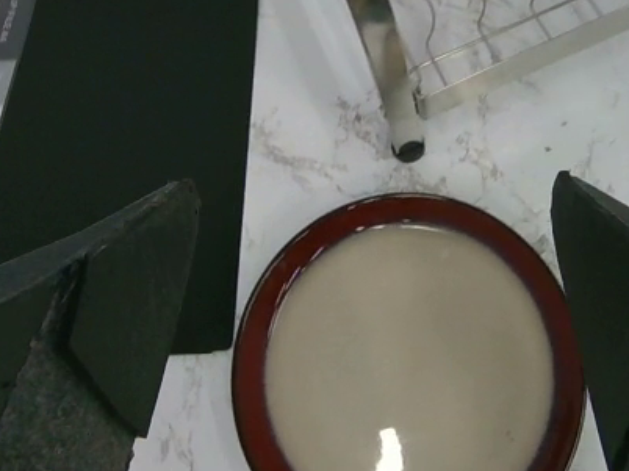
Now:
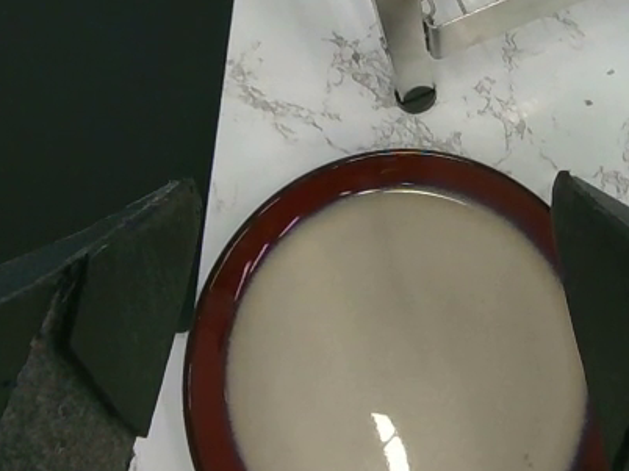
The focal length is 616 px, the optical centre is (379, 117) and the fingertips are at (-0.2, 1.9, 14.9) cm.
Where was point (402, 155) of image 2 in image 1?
[401, 197]
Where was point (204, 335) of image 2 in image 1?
[246, 349]
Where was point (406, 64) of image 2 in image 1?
[399, 123]
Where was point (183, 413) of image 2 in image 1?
[235, 418]
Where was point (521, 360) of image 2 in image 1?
[503, 361]
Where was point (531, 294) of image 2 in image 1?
[510, 309]
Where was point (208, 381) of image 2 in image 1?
[252, 390]
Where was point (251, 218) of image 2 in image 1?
[281, 251]
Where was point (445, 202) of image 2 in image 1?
[437, 235]
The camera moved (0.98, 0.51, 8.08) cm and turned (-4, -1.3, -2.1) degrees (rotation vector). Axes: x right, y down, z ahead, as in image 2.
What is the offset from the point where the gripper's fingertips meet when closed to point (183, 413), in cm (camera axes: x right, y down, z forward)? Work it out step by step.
Match in image 1: (235, 418)
Lens distortion: small
Without the rotation = (235, 418) rotated by (4, 1.3, 2.1) degrees = (244, 360)
Disparity in x = 244 - 183 = 61 px
Pixels from centre = 244 - 379 = -135 px
Depth = (focal length × move right - pixels from centre × move ahead) / disparity = (616 × 0.98 - (-135) × 8.08) / 61 = (603.68 - (-1090.8)) / 61 = 1694.48 / 61 = 27.8 cm
Right of the camera ≈ -8.9 cm
Down from the camera ≈ 13.5 cm
From the fingertips = (right, down, depth) - fingertips = (-8.9, 13.5, 27.8) - (-0.2, 1.9, 14.9) = (-8.7, 11.6, 12.9) cm
Would the fingertips close on that exact spot? no
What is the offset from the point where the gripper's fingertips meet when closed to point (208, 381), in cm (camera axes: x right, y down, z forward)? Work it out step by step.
Match in image 1: (252, 390)
Lens distortion: small
Without the rotation = (252, 390) rotated by (4, 1.3, 2.1) degrees = (261, 335)
Disparity in x = 261 - 208 = 53 px
Pixels from centre = 261 - 379 = -118 px
Depth = (focal length × move right - pixels from centre × move ahead) / disparity = (616 × 0.98 - (-118) × 8.08) / 53 = (603.68 - (-953.44)) / 53 = 1557.12 / 53 = 29.4 cm
Right of the camera ≈ -8.3 cm
Down from the camera ≈ 12.7 cm
From the fingertips = (right, down, depth) - fingertips = (-8.3, 12.7, 29.4) - (-0.2, 1.9, 14.9) = (-8.1, 10.8, 14.5) cm
Would the fingertips close on that exact spot? no
